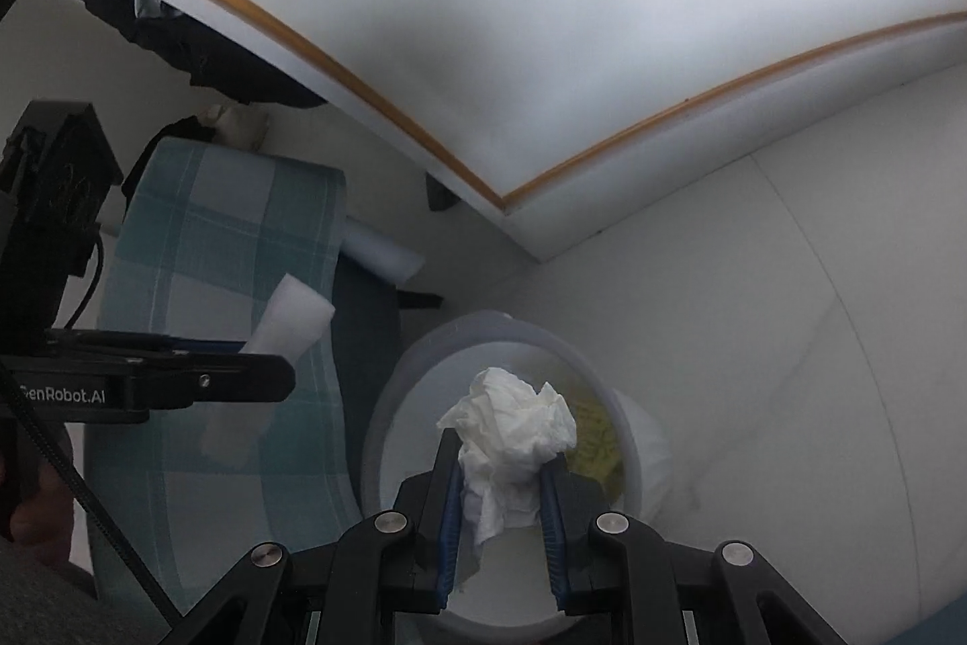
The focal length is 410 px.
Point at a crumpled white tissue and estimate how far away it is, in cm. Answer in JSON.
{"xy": [510, 426], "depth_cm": 11.3}
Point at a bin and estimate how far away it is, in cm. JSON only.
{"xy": [383, 406], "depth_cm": 28.6}
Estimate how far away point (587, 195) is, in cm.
40.4
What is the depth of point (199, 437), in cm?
21.4
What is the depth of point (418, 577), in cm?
6.6
